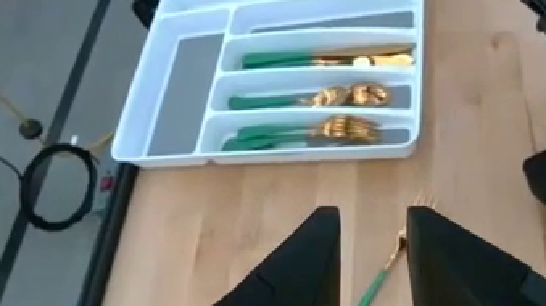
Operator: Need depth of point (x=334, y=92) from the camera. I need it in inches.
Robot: It's roughly 24.0 in from the lens.
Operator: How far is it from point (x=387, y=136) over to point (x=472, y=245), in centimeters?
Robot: Close to 51.3 cm.
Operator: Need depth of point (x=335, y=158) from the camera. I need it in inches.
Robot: Maybe 23.1 in.
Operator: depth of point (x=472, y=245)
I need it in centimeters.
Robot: The depth is 8.3 cm.
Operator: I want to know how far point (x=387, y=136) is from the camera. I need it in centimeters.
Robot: Estimated at 58.5 cm.
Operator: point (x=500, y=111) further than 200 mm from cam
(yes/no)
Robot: Yes
